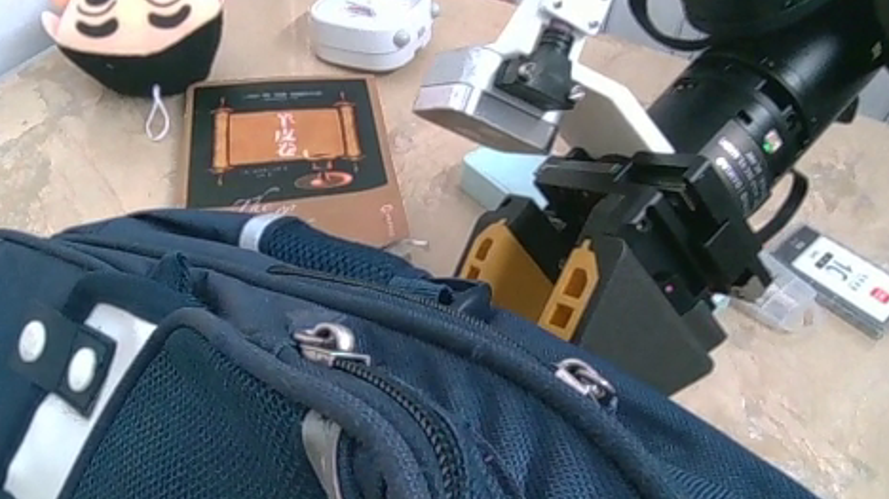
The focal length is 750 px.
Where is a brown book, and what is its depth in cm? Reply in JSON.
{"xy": [278, 147], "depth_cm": 53.6}
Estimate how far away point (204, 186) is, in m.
0.506
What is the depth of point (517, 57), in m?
0.216
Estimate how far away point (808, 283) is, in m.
0.503
